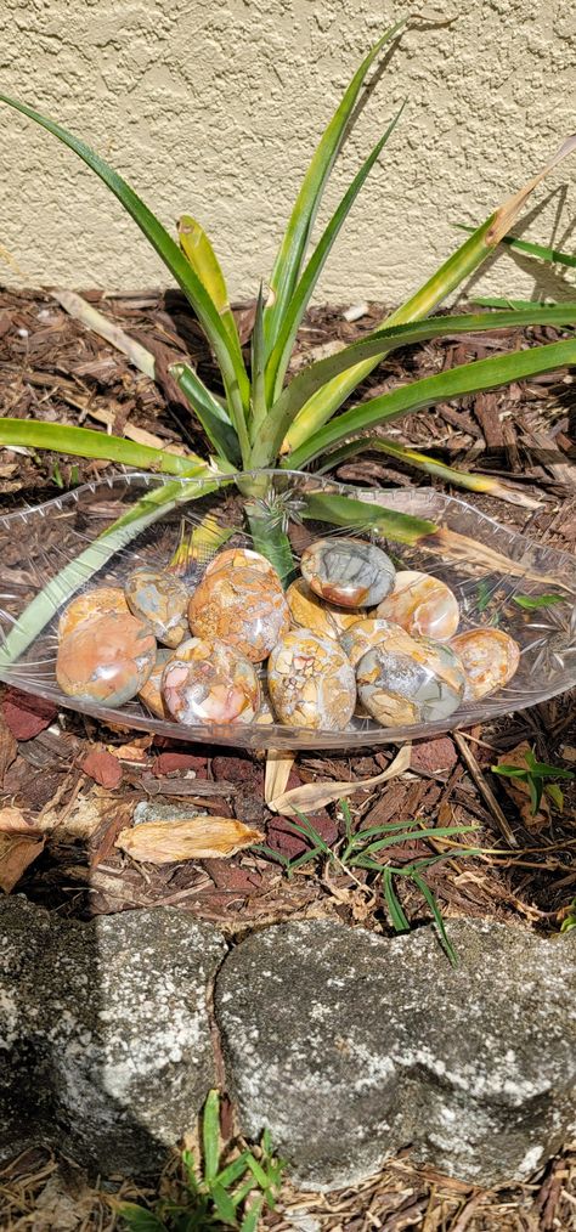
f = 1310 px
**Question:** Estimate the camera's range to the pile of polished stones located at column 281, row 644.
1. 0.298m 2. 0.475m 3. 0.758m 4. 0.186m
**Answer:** 3

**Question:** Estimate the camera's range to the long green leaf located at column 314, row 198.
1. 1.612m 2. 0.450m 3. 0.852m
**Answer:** 3

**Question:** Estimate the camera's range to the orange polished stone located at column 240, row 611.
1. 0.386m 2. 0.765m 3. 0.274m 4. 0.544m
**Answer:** 2

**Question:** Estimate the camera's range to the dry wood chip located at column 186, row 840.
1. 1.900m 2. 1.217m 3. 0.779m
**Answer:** 3

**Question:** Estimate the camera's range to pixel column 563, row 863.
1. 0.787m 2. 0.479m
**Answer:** 1

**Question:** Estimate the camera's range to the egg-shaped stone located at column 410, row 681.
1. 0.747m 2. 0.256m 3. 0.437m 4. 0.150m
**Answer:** 1

